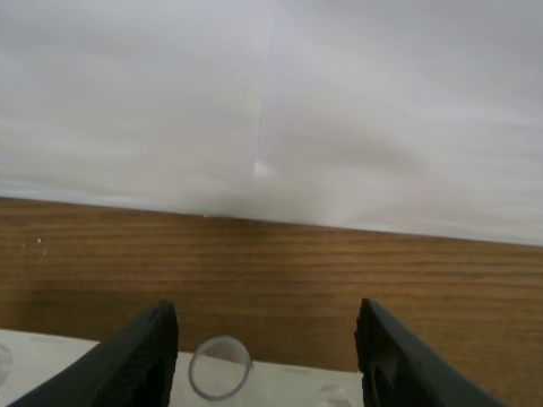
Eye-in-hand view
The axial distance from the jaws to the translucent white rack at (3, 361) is 1.1 cm.
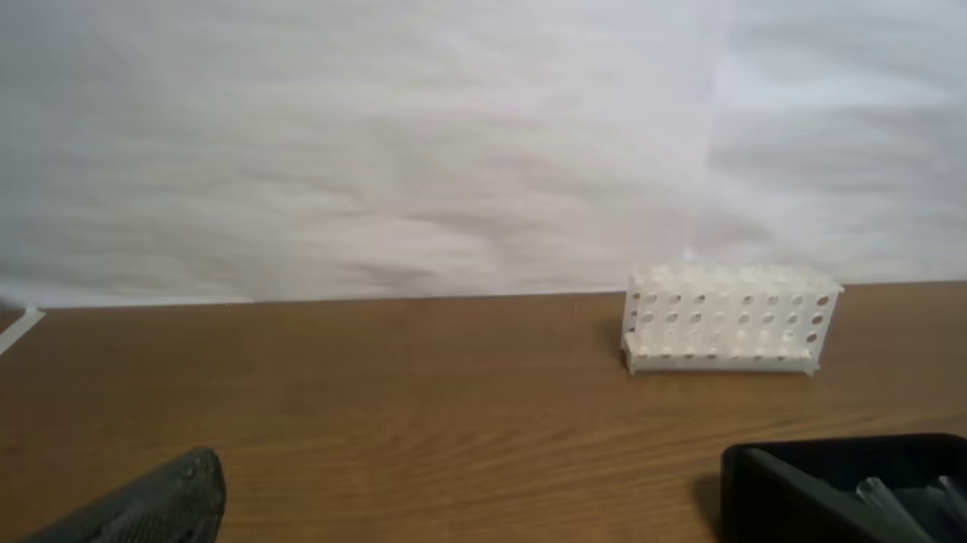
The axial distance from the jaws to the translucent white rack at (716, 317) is 36.0 cm.
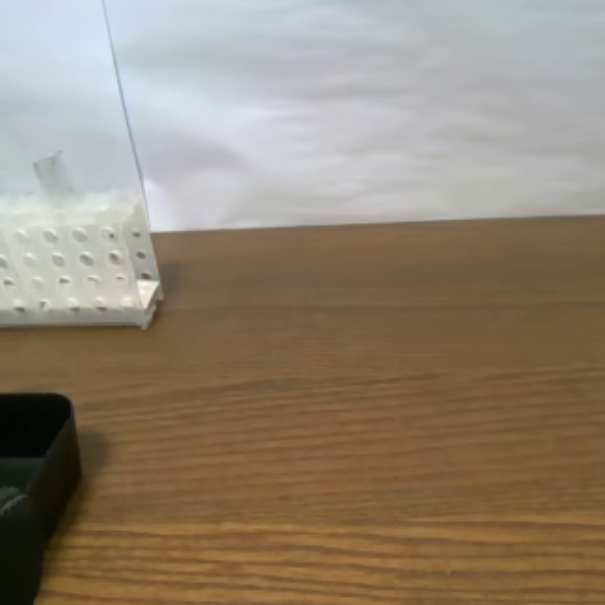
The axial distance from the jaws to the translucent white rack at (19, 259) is 35.2 cm.
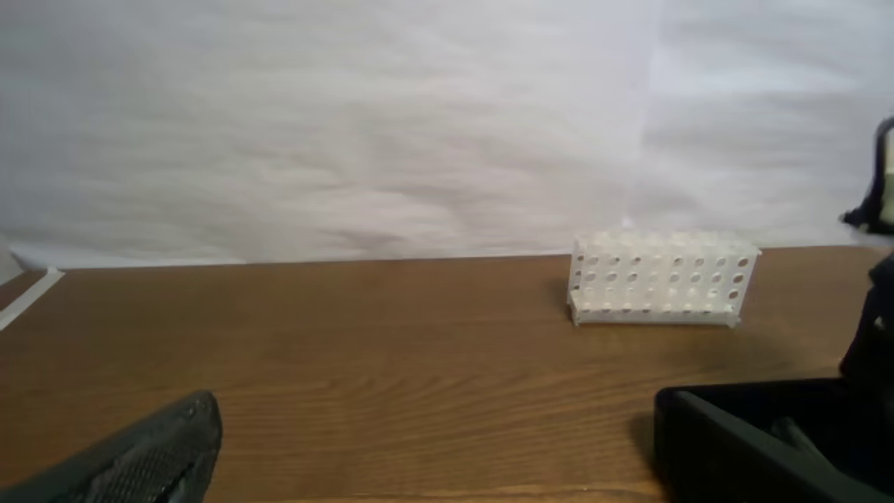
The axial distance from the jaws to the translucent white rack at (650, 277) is 36.0 cm.
